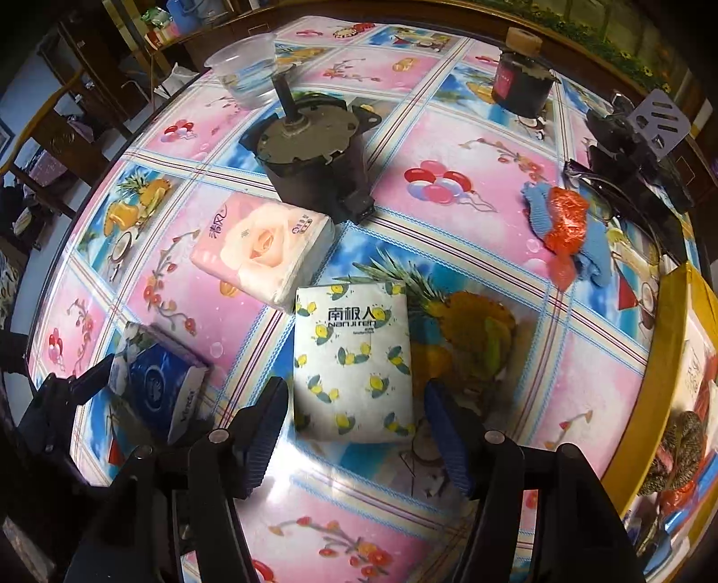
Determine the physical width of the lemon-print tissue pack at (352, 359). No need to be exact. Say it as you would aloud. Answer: Five centimetres.
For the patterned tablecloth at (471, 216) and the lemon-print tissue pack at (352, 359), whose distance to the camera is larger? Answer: The patterned tablecloth.
